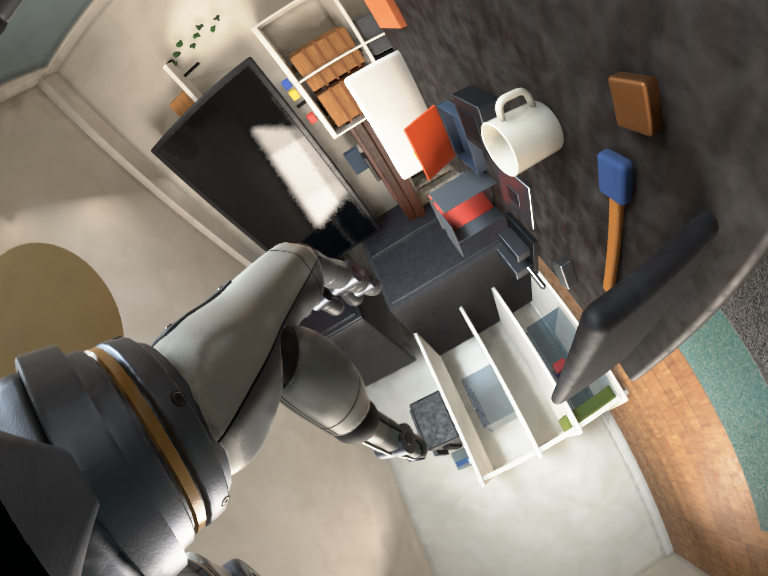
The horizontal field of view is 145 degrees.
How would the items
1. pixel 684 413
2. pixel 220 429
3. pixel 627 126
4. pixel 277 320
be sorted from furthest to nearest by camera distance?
pixel 684 413, pixel 627 126, pixel 277 320, pixel 220 429

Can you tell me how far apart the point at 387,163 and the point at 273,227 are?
1224mm

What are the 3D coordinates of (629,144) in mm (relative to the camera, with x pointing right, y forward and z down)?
(273, 234, -160)

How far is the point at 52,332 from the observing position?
1.953 ft

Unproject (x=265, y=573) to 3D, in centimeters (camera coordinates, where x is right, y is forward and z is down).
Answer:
(-71.7, 115.9, 172.8)

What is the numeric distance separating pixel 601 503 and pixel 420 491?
2.215m

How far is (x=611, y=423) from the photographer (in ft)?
8.206

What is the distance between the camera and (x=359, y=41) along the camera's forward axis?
1.612 metres

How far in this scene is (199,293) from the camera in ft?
7.208

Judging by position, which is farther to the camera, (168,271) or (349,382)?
(168,271)

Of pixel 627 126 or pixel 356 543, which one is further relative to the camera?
pixel 356 543

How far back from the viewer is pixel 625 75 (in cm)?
16.5

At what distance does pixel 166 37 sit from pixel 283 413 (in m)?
3.353

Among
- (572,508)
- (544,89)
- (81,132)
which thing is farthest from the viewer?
(572,508)

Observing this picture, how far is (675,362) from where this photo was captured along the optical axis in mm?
1152

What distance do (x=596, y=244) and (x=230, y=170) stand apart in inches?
100.68

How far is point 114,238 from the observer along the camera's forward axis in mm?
1525

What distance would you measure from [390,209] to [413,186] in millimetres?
538

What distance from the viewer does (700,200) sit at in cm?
17.0

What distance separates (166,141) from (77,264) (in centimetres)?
148.9

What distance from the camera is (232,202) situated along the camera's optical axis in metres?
2.393

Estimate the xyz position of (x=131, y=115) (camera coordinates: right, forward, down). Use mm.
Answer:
(-2215, 1702, -1513)

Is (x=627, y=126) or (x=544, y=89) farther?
(x=544, y=89)
